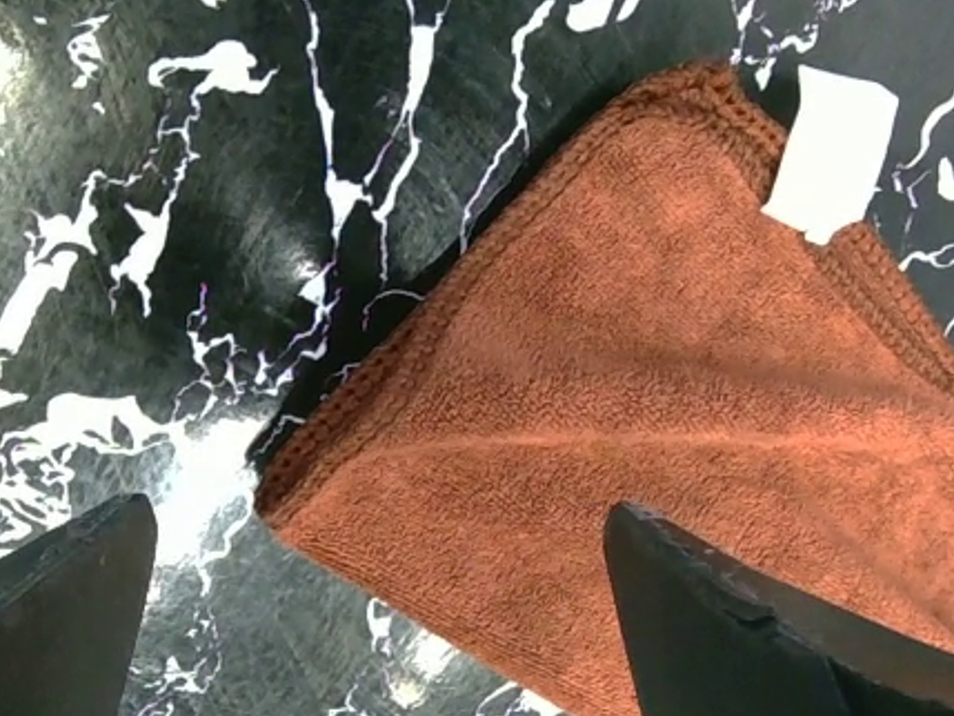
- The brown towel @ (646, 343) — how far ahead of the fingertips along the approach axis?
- 6.1 cm.
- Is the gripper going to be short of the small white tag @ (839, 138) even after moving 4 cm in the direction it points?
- Yep.
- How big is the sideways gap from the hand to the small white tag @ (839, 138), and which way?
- Right by 10.2 cm.
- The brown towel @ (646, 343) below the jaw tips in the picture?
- Nope.
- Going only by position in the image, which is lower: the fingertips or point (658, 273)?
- The fingertips.
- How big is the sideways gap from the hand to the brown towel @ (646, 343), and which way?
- Right by 6.1 cm.
